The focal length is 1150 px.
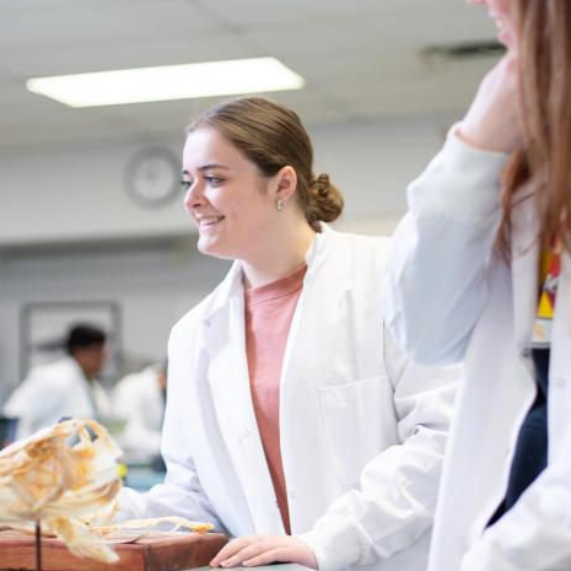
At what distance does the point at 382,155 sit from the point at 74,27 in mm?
2481

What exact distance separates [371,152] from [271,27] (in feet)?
6.66

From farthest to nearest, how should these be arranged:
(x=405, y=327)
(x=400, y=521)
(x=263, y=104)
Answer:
(x=263, y=104), (x=400, y=521), (x=405, y=327)

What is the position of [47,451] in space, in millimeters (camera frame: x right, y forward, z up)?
(-256, 1233, -178)

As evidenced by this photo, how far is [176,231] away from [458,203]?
243 inches

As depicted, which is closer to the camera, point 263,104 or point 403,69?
point 263,104

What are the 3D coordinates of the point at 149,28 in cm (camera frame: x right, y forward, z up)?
(-59, 501, 111)

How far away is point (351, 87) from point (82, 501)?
5.04 metres

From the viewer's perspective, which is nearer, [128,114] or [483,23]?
[483,23]

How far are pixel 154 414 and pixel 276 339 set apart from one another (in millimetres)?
5209

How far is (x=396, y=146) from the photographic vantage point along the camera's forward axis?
6906mm

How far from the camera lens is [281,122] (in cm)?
236

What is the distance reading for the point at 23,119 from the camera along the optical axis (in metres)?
6.72

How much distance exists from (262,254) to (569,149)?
3.83 ft

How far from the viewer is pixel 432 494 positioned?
1938 mm

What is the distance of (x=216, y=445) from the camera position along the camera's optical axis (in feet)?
7.02

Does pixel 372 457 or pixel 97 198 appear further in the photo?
pixel 97 198

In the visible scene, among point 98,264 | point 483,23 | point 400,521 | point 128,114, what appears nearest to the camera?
point 400,521

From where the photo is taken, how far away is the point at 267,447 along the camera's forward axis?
2.14m

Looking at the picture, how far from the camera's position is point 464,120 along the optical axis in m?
1.26

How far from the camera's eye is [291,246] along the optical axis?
7.51 ft

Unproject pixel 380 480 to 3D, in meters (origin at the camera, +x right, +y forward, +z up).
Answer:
(0.16, 1.92, -0.33)

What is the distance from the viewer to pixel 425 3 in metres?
4.74
